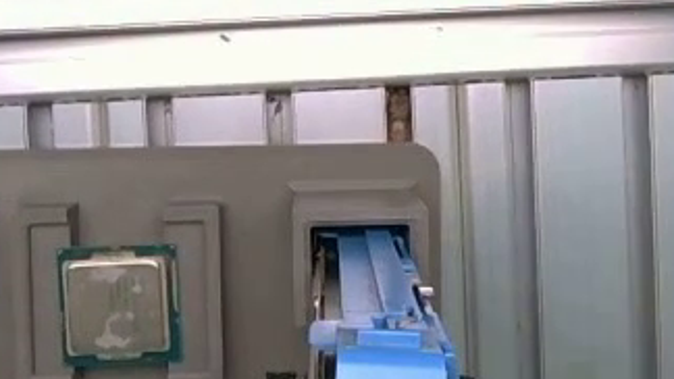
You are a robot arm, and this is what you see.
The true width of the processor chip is 0.037 m.
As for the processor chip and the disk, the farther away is the processor chip.
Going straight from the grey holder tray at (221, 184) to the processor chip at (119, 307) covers 0.049 m.
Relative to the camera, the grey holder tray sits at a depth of 0.267 m.
